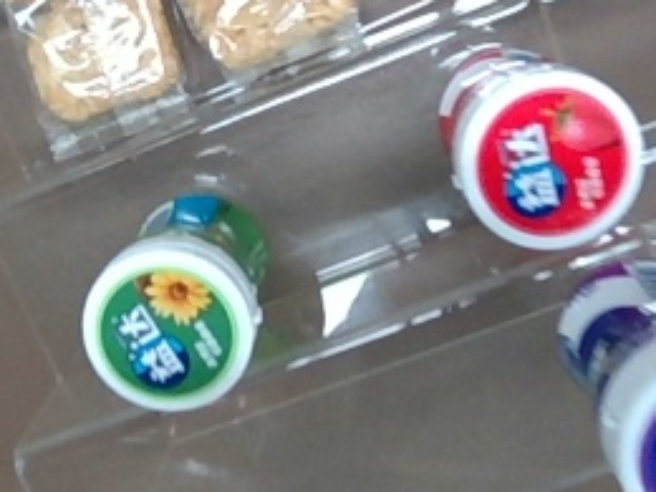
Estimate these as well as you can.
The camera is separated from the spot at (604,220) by 11.7 inches.
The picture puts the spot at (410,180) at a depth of 18.1 inches.
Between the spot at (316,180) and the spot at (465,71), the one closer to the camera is the spot at (465,71).
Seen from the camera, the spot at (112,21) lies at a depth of 15.7 inches.
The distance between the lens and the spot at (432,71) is 17.4 inches.
